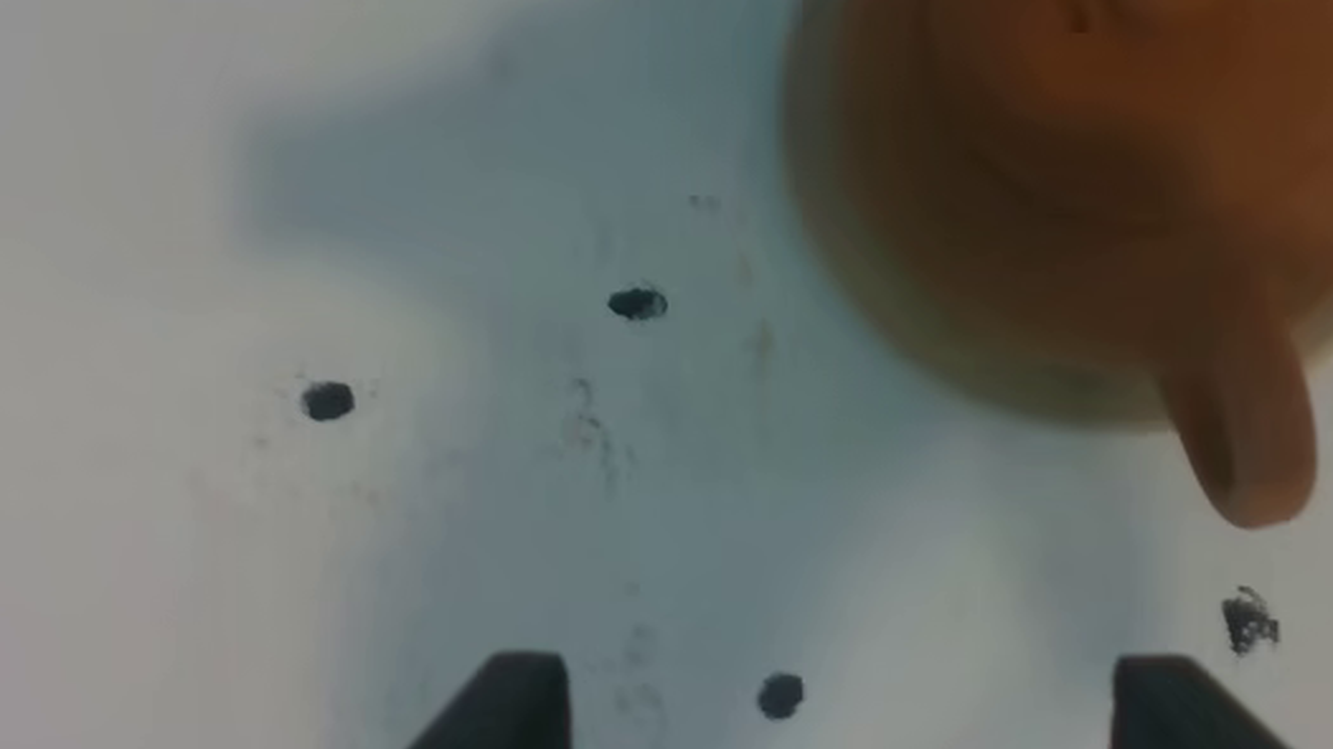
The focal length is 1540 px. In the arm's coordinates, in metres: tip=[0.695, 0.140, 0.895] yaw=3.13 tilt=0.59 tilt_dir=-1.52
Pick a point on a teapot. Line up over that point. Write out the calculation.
Teapot: pixel (1136, 90)
Spot straight below the gripper: (873, 655)
Gap right in the image: about 0.035 m
Gap up in the image: about 0.071 m
Image right, in the arm's axes = (cos(yaw), sin(yaw)) = (cos(3.13), sin(3.13)) = (-1.000, 0.012)
Image up, in the arm's axes = (-sin(yaw), cos(yaw)) = (-0.012, -1.000)
Move = gap right * image right + gap up * image up = 0.035 * (-1.000, 0.012) + 0.071 * (-0.012, -1.000) = (-0.036, -0.071) m
Goal = tip + move = (0.695, 0.140) + (-0.036, -0.071) = (0.659, 0.069) m
Distance to move = sqrt((-0.036)^2 + (-0.071)^2) = 0.080 m
Lined up before the move (within 0.02 m)? 0.080 >= 0.02, so no
